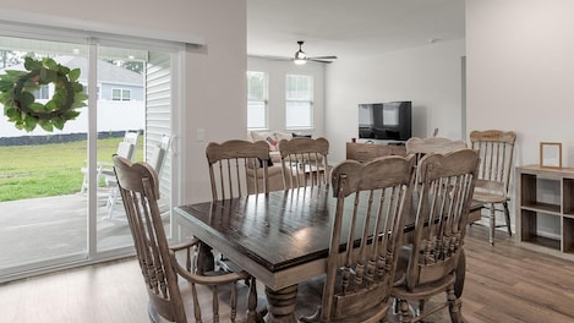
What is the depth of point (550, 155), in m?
3.684
